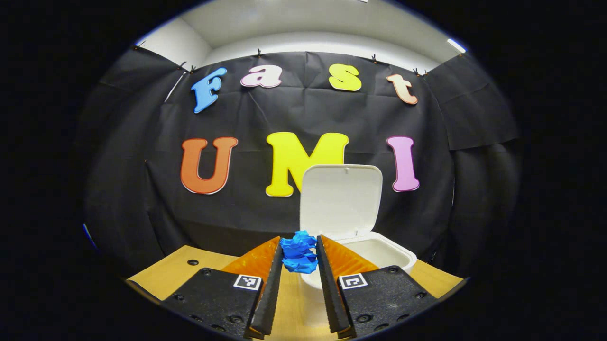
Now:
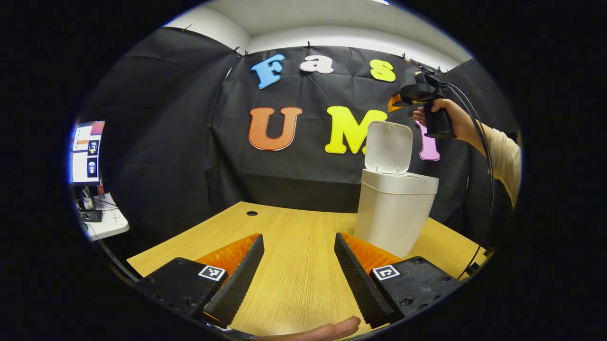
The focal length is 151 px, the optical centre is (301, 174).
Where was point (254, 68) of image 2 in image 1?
[194, 87]
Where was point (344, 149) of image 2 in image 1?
[291, 191]
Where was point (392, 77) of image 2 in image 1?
[357, 85]
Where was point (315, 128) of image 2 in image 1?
[252, 164]
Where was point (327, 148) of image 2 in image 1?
[268, 191]
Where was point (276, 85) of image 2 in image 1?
[212, 108]
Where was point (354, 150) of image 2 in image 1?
hidden
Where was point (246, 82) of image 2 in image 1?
[184, 105]
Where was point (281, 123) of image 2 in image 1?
[213, 159]
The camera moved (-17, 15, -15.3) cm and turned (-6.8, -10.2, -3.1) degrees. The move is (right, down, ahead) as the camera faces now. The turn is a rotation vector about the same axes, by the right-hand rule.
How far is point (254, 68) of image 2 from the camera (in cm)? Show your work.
In image 1: (194, 87)
Lens distortion: too large to triangulate
Depth ≈ 80.1 cm
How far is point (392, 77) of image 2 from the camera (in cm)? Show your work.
In image 1: (357, 85)
Lens distortion: too large to triangulate
Depth ≈ 72.3 cm
